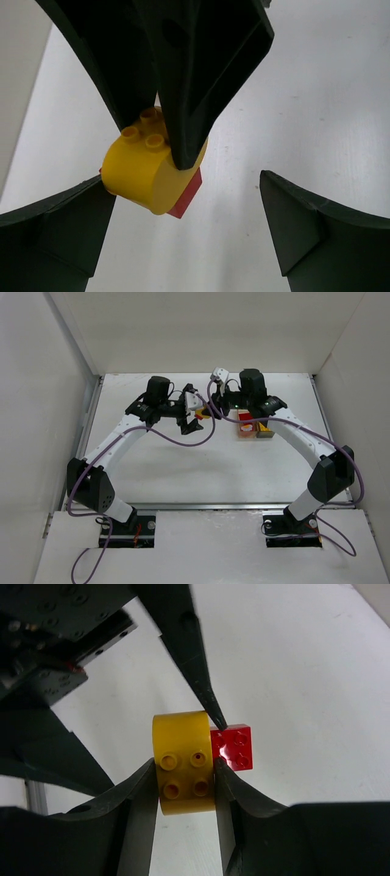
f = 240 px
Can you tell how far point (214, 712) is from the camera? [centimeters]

15 centimetres

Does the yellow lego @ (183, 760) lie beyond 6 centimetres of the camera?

yes

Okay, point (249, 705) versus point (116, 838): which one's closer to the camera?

point (116, 838)

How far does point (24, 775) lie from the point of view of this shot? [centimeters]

13 centimetres

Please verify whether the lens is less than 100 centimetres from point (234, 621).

yes

